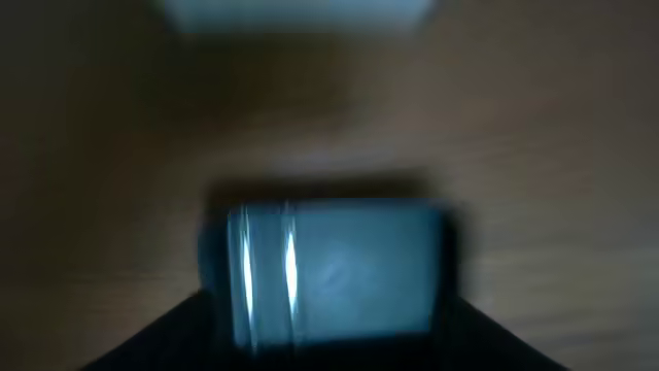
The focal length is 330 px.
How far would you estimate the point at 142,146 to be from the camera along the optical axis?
25.5cm

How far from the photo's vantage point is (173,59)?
0.250m

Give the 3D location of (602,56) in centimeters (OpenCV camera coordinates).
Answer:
(23.3, -10.9, 27.6)

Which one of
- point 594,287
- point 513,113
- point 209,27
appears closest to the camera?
point 209,27

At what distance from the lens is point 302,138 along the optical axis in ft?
0.860

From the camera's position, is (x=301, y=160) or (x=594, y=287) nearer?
(x=301, y=160)

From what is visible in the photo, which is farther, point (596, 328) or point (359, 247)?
point (596, 328)

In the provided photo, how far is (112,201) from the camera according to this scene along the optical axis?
257 mm

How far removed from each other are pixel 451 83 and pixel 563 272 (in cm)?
19.8

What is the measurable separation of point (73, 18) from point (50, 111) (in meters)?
0.071

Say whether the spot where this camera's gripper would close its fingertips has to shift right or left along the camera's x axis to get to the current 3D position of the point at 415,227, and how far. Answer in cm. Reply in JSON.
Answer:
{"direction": "right", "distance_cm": 7.7}

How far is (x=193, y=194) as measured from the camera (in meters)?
0.263

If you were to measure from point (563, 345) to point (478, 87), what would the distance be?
0.249m

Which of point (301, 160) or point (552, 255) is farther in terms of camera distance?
point (552, 255)

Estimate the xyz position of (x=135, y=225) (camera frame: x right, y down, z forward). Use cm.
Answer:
(-14.8, 3.0, 26.1)

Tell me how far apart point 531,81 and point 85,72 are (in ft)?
1.150

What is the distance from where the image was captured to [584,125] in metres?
0.283

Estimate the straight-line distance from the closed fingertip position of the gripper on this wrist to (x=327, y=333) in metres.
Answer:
0.206

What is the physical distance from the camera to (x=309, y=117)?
262 millimetres

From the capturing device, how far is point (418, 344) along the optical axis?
0.289m

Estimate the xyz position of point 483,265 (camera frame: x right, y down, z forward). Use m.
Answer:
(0.140, 0.069, 0.290)

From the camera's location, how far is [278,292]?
0.902 feet

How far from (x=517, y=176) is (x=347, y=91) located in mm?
163

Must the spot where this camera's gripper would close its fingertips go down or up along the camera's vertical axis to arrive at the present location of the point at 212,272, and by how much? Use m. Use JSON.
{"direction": "down", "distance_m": 0.032}

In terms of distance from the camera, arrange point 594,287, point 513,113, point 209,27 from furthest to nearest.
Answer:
1. point 594,287
2. point 513,113
3. point 209,27

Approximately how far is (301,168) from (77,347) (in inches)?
9.12

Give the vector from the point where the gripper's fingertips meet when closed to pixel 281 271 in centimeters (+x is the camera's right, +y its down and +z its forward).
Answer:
(-3.4, 3.4, 17.6)
